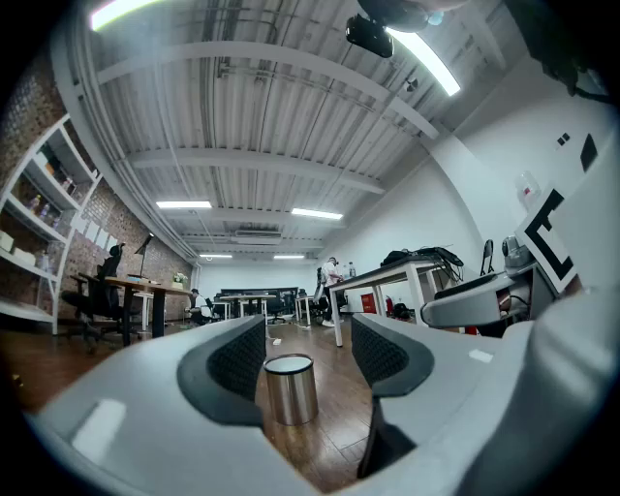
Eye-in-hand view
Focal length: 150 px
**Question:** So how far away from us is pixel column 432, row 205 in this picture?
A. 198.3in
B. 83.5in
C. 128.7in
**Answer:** B

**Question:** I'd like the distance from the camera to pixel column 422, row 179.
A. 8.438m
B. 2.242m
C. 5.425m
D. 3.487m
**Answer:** B

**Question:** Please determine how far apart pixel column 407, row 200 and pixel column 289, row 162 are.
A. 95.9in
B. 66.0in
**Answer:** A

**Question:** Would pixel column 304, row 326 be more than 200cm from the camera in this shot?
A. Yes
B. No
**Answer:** A

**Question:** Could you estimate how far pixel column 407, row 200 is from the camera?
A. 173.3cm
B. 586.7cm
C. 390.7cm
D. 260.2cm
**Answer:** D

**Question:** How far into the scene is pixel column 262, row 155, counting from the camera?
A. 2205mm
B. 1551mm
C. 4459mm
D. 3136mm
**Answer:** A

